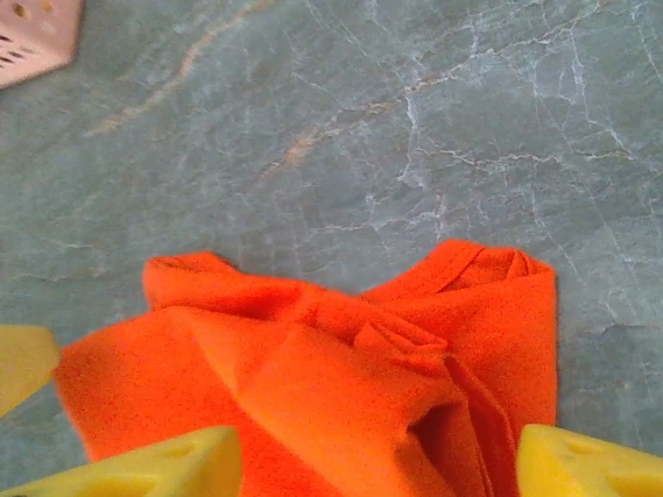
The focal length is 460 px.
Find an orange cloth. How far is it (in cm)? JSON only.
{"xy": [379, 406], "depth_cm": 12.3}
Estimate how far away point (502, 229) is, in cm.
17.9
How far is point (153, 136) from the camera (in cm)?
28.2
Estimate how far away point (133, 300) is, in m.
0.266
